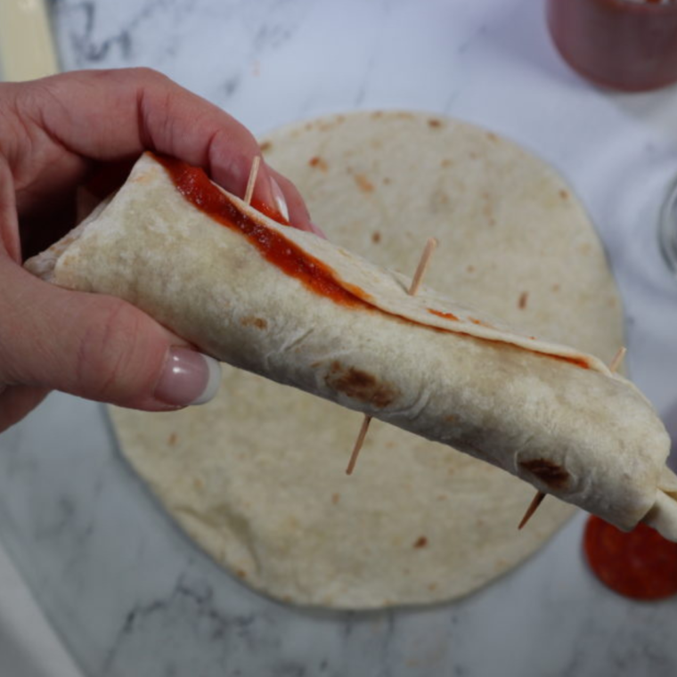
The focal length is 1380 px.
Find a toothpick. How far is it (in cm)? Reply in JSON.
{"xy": [411, 291], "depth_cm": 34.1}
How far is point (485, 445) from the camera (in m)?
0.331
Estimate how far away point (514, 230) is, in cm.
44.2
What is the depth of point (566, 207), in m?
0.443
